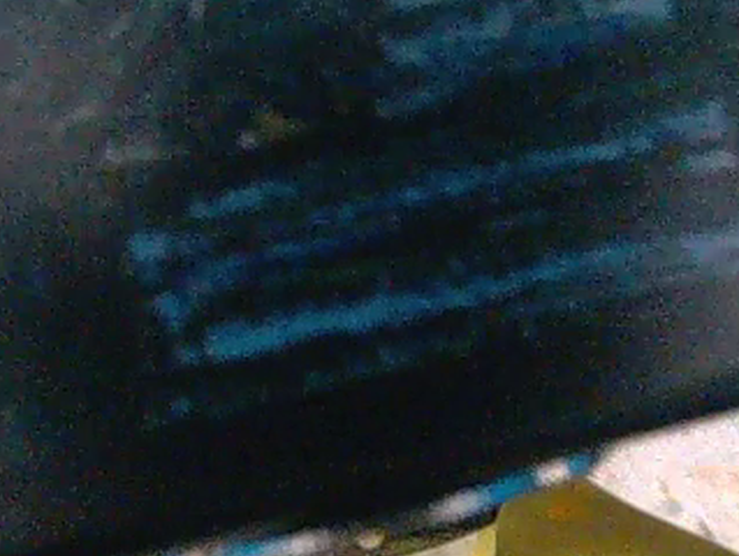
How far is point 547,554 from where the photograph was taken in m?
0.074

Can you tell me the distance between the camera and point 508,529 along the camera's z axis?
0.079 metres

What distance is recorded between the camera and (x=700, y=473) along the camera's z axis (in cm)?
12.3

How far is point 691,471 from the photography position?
0.122 m
